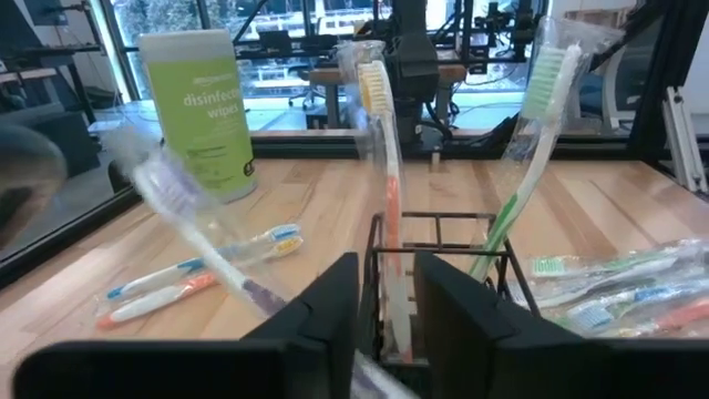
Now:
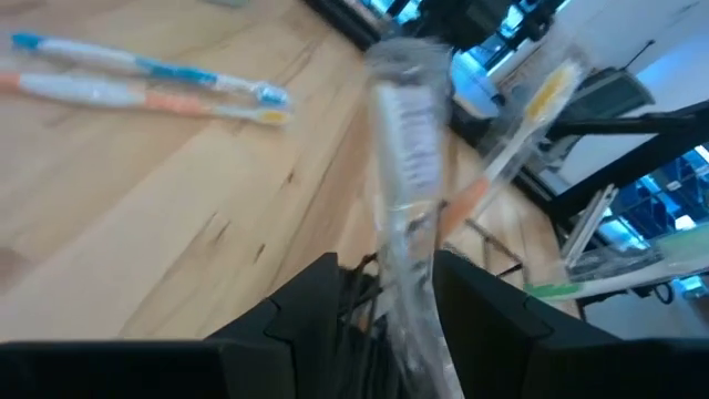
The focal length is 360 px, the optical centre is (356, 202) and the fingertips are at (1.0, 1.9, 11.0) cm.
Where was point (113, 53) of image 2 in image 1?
[162, 271]
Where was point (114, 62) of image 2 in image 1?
[164, 275]
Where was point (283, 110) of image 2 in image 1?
[292, 237]
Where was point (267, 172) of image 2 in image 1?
[294, 285]
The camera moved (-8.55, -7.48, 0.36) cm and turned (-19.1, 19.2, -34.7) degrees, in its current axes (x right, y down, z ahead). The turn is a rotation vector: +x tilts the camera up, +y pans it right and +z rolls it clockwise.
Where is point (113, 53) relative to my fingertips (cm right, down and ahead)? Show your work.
Match in image 1: (162, 271)
Lens distortion: small
Without the rotation = (162, 271) rotated by (19.1, -19.2, 34.7) degrees = (-14, -57)
Disparity in x = -14 - 113 = -127 px
Pixels from centre = -14 - 356 = -370 px
Depth = (focal length * move right - pixels from centre * move ahead) / disparity = (360 * (-8.55) - (-370) * 0.36) / (-127) = (-3078 - (-133.2)) / (-127) = -2944.8 / (-127) = 23.2 cm
Right of the camera ~ -15.9 cm
Down from the camera ~ -9.7 cm
From the fingertips = (right, down, depth) - fingertips = (-15.9, -9.7, 23.2) - (1.0, 1.9, 11.0) = (-16.9, -11.6, 12.2) cm
Between the fingers? no
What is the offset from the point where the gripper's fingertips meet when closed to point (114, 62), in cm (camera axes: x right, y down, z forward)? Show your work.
Match in image 1: (164, 275)
Lens distortion: small
Without the rotation = (164, 275) rotated by (19.1, -19.2, 34.7) degrees = (-13, -50)
Disparity in x = -13 - 114 = -127 px
Pixels from centre = -13 - 356 = -369 px
Depth = (focal length * move right - pixels from centre * move ahead) / disparity = (360 * (-8.55) - (-369) * 0.36) / (-127) = (-3078 - (-132.84)) / (-127) = -2945.16 / (-127) = 23.2 cm
Right of the camera ~ -15.8 cm
Down from the camera ~ -9.2 cm
From the fingertips = (right, down, depth) - fingertips = (-15.8, -9.2, 23.2) - (1.0, 1.9, 11.0) = (-16.8, -11.1, 12.2) cm
Between the fingers? no
